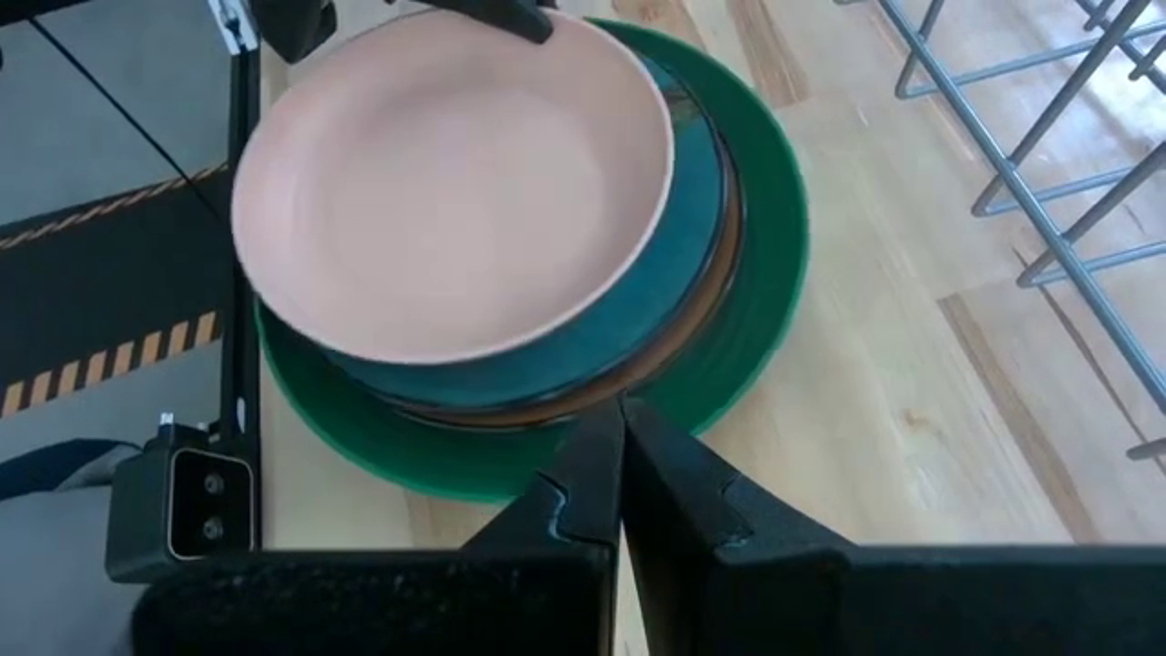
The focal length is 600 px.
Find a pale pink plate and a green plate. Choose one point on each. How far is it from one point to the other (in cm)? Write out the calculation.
Pale pink plate: at (456, 166), depth ≈ 29.3 cm
Green plate: at (456, 463), depth ≈ 22.9 cm
Offset in the image plane ≈ 13.2 cm
Depth offset = 29.3 - 22.9 = 6.4 cm
Distance = sqrt(offset in the image plane^2 + depth offset^2) = sqrt(13.2^2 + 6.4^2) = 14.7 cm
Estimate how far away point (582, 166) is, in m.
0.280
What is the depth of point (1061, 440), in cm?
23.4
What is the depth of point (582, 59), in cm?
28.6
